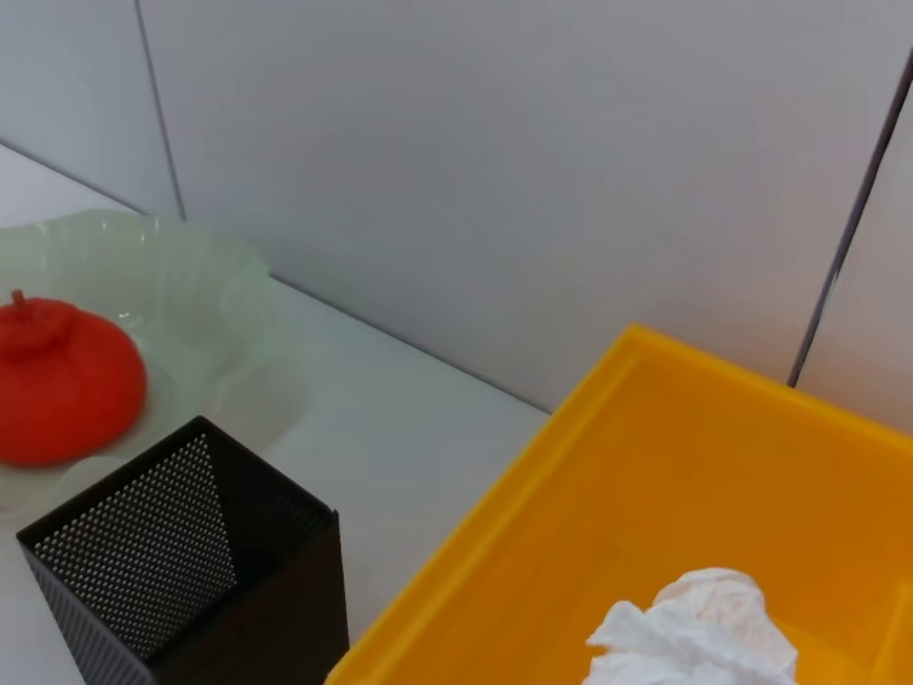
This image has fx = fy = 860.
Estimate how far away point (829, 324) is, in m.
0.346
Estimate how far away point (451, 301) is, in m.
0.471
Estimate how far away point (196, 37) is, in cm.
47.9
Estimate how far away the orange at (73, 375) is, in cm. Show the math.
Real size: about 7.5 cm
Endpoints: (73, 306), (73, 460)
Apparent size = 460 - 306 = 154 px
Distance from the camera = focal length * real size / apparent size = 860 * 7.5 / 154 = 41.9 cm
